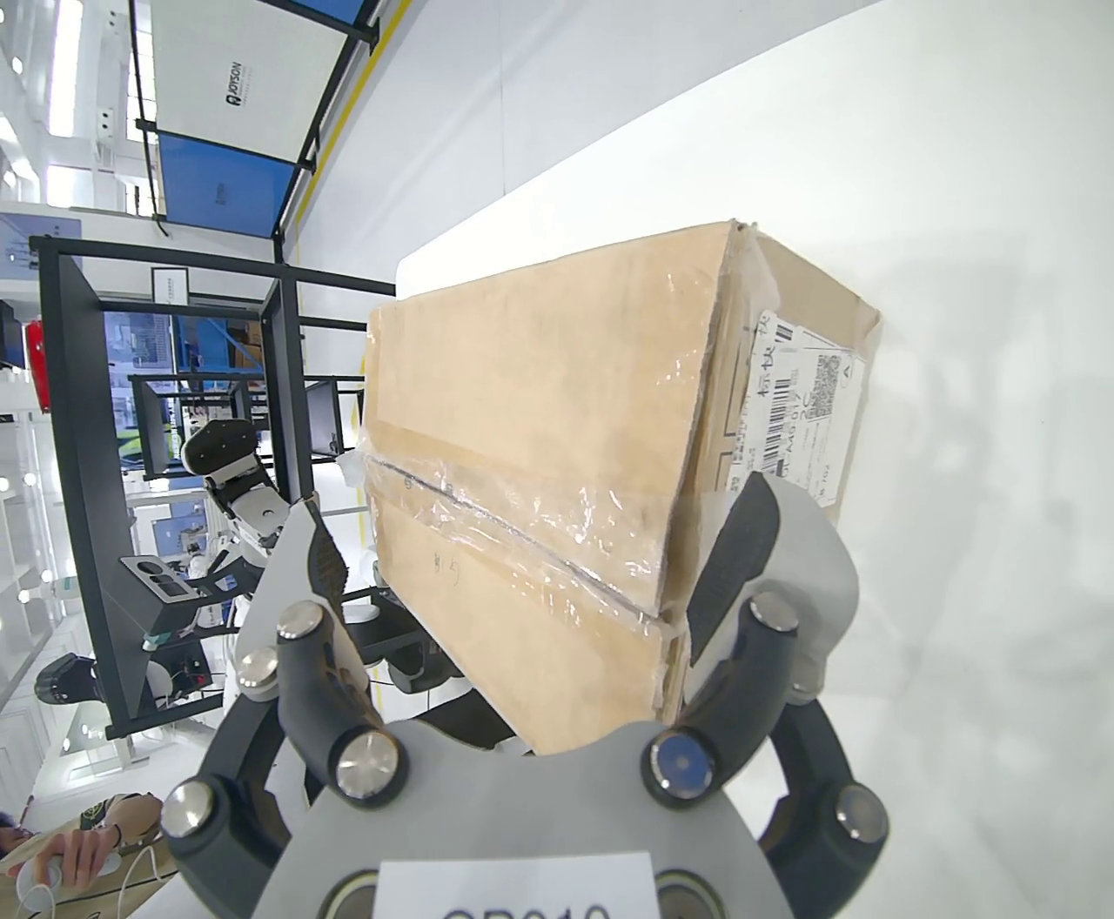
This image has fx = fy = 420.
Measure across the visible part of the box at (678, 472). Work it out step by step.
Real size ≈ 35.4 cm
Opposite edges: (378, 552), (854, 426)
Size in pixels = √((854 − 378)² + (552 − 426)²) = 492 px
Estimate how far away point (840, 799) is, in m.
0.065
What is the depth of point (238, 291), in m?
3.252
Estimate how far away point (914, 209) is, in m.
0.189
